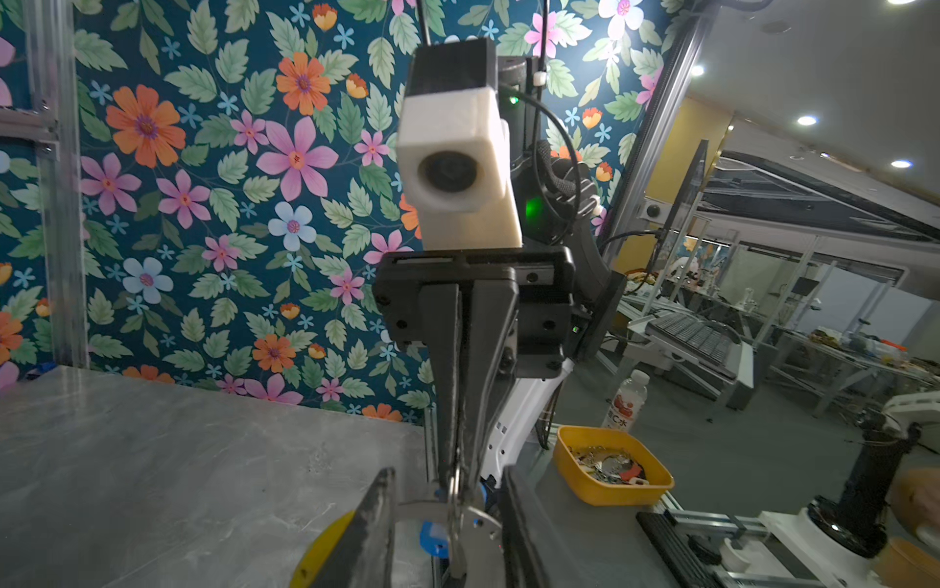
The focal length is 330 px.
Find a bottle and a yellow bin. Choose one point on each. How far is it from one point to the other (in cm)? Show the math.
Bottle: pixel (631, 395), depth ≈ 86.3 cm
Yellow bin: pixel (575, 437), depth ≈ 79.3 cm
Offset in the image plane ≈ 19.0 cm
Depth offset = 86.3 − 79.3 = 7.0 cm
Distance = √(offset in the image plane² + depth offset²) = √(19.0² + 7.0²) = 20.2 cm
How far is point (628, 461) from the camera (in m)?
0.79
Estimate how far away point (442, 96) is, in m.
0.11
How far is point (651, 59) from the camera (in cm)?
62.6
